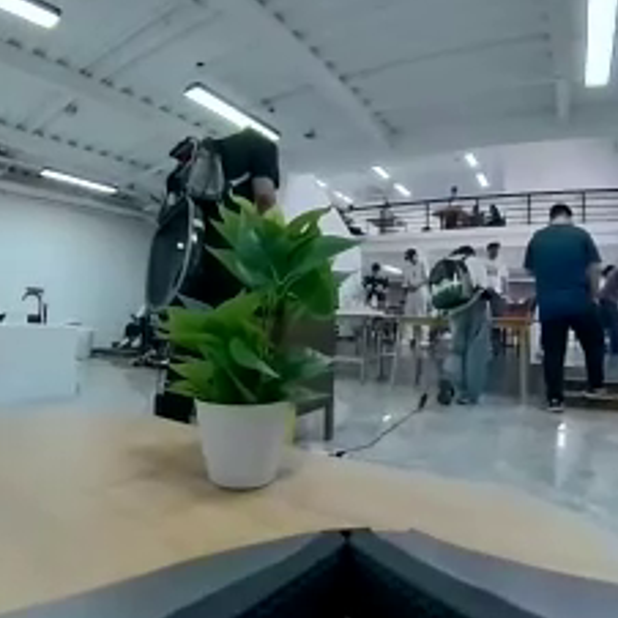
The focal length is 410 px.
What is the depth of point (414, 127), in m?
4.16
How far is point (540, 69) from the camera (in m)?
2.93
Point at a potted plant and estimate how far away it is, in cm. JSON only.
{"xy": [239, 367], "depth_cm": 40.7}
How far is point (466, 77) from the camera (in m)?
3.19
